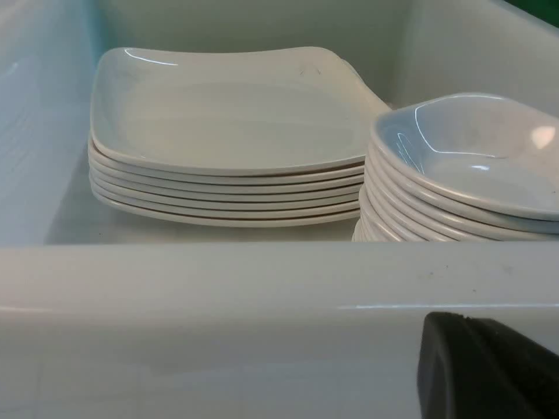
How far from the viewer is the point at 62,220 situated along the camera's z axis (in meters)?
0.39

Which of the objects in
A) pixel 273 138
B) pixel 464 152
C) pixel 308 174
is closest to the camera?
pixel 464 152

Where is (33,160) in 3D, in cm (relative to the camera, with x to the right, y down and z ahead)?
(-16.9, -3.4, 35.9)

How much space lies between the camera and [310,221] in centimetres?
36.9

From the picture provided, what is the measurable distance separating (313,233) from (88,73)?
276 mm

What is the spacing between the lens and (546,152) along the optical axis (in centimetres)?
29.6

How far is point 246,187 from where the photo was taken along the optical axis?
357 millimetres

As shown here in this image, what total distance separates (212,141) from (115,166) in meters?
0.09

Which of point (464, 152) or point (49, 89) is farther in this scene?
point (49, 89)

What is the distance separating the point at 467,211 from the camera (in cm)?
23.1

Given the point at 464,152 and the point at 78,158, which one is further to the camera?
the point at 78,158

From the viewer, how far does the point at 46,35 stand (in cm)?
39.6

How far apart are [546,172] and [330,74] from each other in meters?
0.27

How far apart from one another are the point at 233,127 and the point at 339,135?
0.09m

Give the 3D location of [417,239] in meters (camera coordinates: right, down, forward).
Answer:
(0.065, 0.014, 0.249)

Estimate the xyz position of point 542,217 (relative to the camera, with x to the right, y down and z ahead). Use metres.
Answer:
(0.111, 0.003, 0.225)

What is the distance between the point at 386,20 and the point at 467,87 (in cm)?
16.2

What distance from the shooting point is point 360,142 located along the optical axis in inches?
15.63

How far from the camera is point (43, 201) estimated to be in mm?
376

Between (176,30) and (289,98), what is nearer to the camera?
(289,98)

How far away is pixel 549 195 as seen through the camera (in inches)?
10.55

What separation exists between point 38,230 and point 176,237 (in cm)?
9.4

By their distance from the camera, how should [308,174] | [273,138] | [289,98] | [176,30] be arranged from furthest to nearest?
1. [176,30]
2. [289,98]
3. [273,138]
4. [308,174]
